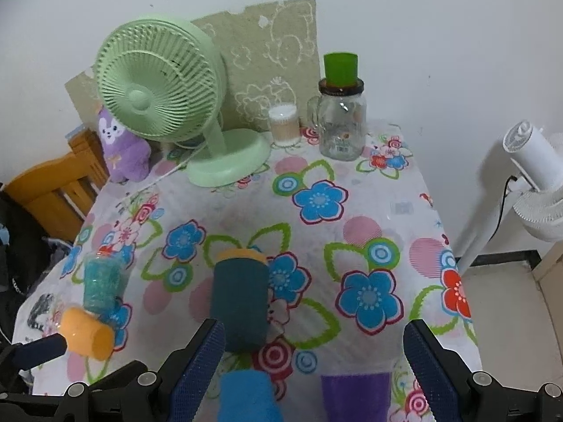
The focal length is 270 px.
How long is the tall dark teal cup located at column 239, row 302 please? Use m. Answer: Roughly 0.109 metres.
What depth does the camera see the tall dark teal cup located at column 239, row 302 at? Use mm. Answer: Roughly 277 millimetres.
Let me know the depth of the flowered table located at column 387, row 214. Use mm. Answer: Roughly 390 millimetres.
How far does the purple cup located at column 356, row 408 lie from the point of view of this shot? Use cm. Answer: Roughly 20.0 centimetres.
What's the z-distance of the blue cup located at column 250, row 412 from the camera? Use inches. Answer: Roughly 7.9 inches.
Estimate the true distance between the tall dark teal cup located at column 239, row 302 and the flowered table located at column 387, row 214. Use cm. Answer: Roughly 24.4 centimetres.
